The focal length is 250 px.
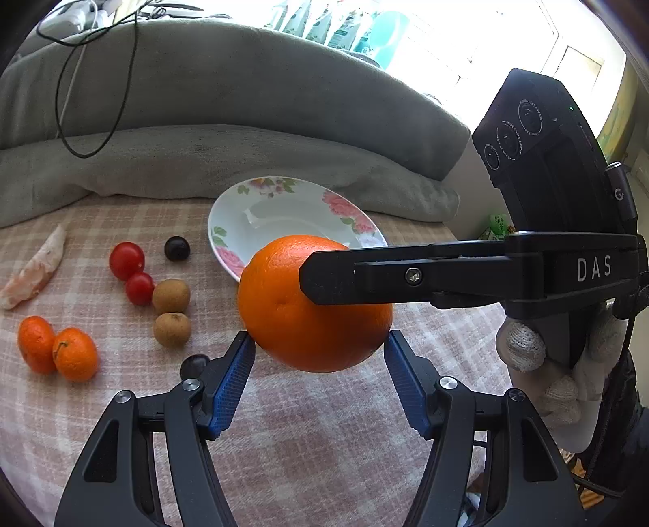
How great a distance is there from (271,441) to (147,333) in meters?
0.116

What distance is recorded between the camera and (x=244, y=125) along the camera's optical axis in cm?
25.3

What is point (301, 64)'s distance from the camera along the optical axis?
211mm

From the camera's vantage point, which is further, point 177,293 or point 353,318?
point 177,293

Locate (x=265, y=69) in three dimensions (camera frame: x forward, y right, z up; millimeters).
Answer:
(205, -58, 217)

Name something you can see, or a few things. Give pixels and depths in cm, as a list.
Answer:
- pink checked blanket [324,446]: 14.0 cm

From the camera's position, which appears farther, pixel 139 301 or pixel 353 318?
pixel 139 301

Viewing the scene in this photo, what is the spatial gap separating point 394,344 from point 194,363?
118 mm

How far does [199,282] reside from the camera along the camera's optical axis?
0.633 ft

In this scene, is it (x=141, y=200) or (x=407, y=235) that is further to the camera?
(x=407, y=235)

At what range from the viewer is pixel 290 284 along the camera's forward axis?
0.098 m

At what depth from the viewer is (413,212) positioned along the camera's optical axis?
1.254 ft

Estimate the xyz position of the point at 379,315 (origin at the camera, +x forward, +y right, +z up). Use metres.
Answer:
(0.104, 0.026, -0.021)

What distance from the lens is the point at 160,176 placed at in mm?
211

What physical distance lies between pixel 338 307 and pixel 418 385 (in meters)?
0.042

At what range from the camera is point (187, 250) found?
7.61 inches

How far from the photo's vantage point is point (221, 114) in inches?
9.07

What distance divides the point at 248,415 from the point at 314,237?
0.122m
